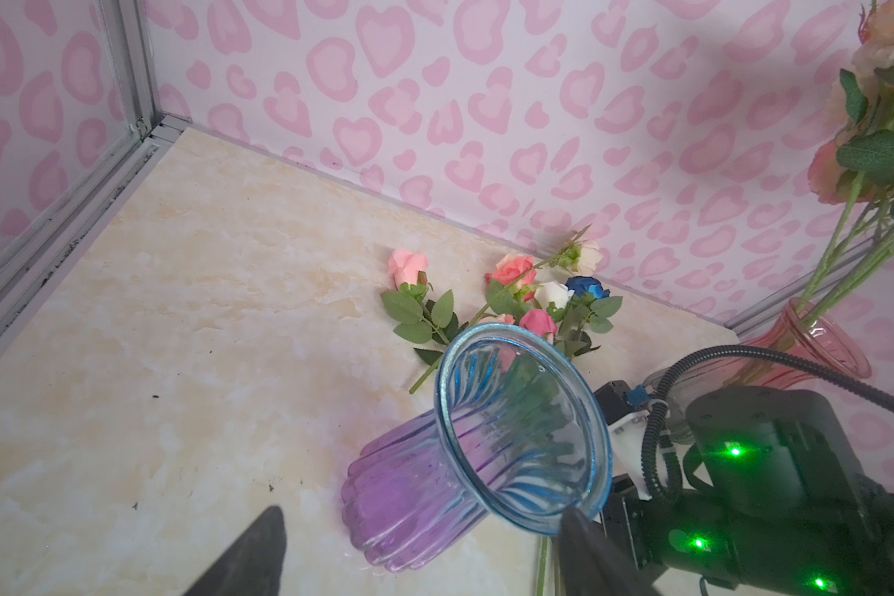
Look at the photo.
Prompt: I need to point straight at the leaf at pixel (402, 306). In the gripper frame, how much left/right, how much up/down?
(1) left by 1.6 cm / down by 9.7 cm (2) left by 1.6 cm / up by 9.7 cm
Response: 1

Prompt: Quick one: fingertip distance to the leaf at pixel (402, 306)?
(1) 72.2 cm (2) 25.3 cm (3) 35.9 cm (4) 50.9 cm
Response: 3

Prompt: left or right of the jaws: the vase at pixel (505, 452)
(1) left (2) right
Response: 2

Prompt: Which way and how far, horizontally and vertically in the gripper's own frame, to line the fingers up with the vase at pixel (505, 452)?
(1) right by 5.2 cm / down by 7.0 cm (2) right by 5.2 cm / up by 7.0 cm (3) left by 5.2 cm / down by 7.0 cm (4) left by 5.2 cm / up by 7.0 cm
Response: 1

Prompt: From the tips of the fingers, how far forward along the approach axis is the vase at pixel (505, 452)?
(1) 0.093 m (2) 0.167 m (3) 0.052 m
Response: 1

